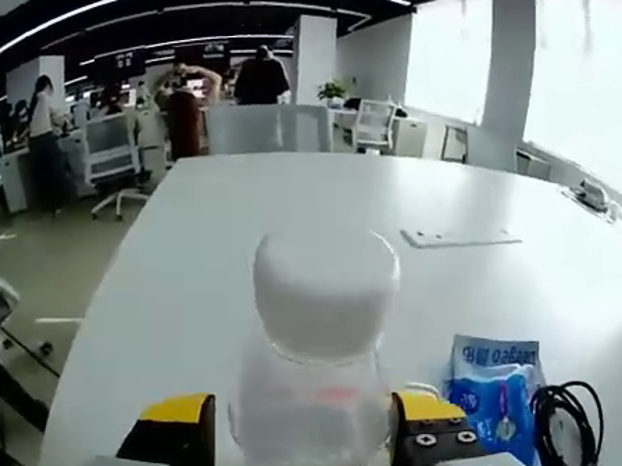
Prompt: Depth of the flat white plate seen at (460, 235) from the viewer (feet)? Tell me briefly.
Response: 1.6 ft or so.

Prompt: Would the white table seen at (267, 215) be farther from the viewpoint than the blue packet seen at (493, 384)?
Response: yes

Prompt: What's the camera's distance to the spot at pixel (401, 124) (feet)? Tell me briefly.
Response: 10.4 ft from the camera.

